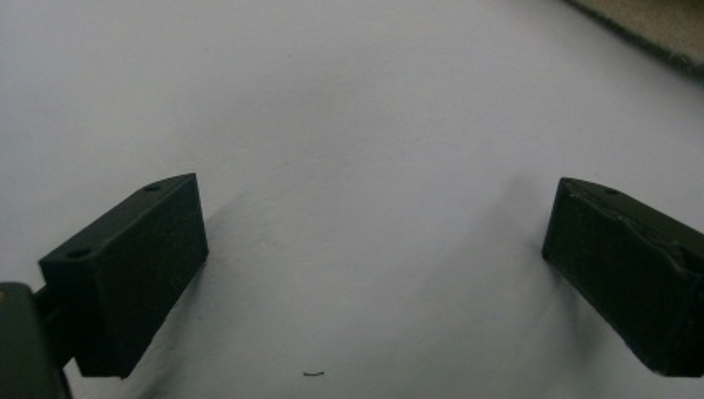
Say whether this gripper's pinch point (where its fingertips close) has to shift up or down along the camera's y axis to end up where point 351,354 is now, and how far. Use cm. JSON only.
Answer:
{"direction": "down", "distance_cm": 3.6}

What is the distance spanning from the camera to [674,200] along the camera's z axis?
107 millimetres

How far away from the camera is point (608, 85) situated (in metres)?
0.125

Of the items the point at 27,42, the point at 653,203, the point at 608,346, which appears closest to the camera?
the point at 608,346

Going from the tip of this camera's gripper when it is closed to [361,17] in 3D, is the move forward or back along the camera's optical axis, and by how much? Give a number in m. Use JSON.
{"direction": "forward", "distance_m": 0.023}

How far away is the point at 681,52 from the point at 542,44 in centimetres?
5.0

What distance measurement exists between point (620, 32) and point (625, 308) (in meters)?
0.122

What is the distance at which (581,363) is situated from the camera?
8.8 centimetres

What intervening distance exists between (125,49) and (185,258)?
93mm

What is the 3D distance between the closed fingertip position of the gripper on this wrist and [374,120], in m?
0.028

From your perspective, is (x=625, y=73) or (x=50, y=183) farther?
(x=625, y=73)

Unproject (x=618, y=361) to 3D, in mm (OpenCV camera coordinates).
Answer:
(63, 38, 85)

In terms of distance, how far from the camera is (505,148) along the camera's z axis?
11.3cm

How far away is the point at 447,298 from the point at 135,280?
0.071m

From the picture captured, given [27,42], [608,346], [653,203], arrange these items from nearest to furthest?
1. [608,346]
2. [653,203]
3. [27,42]

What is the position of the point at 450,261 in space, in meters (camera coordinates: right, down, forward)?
(0.027, 0.017, 0.098)

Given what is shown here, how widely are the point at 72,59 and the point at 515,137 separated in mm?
153

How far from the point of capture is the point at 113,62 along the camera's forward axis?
12.4 cm

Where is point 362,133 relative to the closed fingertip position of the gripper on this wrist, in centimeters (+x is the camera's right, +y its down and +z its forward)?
(-0.7, -2.3, 0.2)

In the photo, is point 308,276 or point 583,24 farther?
point 583,24

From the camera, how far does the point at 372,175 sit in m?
0.108

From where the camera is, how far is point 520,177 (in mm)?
109

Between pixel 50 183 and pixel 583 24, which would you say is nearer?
pixel 50 183

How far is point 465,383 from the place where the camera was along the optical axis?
0.280 feet

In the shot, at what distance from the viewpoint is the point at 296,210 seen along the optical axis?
0.103 metres

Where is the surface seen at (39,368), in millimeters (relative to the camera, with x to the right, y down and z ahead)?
(-41, 22, 47)

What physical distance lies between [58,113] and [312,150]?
8.3 centimetres
